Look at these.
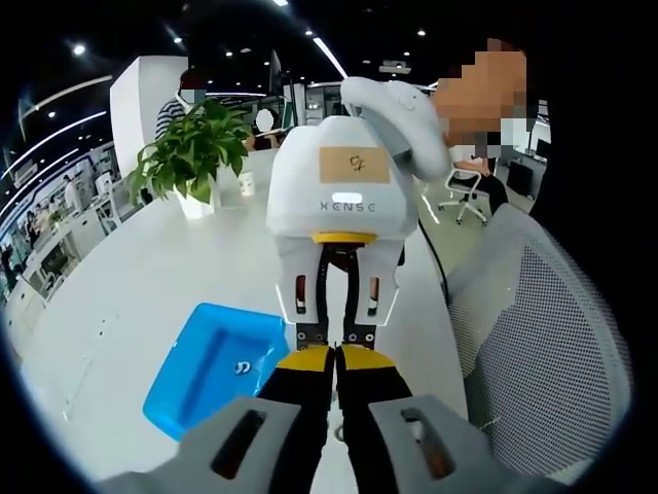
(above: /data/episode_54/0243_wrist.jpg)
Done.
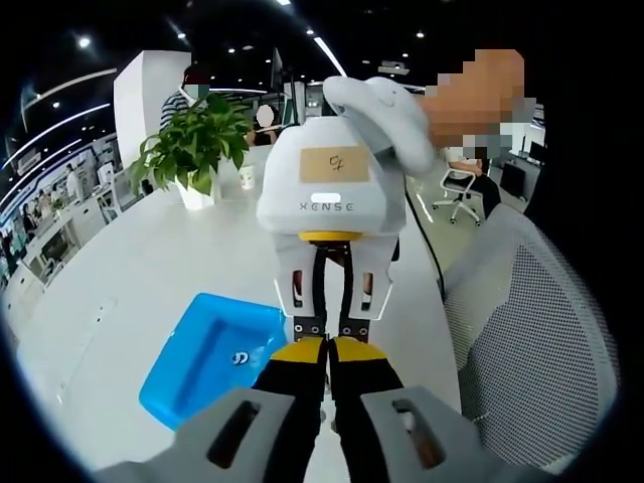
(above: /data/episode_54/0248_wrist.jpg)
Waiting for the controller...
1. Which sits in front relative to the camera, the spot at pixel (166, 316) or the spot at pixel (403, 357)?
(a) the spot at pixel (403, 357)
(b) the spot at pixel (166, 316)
a
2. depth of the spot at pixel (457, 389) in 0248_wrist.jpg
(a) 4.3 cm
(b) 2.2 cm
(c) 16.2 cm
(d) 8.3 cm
c
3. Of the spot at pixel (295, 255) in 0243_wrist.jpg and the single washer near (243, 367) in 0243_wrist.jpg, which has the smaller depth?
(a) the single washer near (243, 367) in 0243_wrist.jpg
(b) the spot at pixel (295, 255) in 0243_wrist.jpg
b
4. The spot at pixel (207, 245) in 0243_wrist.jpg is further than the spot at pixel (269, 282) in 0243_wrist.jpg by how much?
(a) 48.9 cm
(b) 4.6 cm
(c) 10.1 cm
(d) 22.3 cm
c
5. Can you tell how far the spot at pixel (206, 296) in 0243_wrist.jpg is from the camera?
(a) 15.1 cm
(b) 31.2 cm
b
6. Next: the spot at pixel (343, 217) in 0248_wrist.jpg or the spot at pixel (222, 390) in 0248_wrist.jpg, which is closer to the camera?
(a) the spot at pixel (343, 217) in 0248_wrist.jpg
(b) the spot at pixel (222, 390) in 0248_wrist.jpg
a
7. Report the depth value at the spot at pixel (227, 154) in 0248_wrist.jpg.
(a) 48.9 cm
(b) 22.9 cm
a
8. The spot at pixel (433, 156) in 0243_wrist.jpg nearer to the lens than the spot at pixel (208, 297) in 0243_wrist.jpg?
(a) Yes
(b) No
a
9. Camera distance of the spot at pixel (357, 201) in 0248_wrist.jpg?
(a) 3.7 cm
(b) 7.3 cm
b
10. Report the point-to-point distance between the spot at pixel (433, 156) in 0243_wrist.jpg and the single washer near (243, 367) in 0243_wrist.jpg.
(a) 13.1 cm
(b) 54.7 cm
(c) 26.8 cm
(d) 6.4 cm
c
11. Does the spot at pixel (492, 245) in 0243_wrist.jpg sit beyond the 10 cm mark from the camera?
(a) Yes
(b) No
a
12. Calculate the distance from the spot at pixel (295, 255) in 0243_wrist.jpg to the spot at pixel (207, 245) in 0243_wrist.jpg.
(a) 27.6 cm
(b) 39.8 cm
b
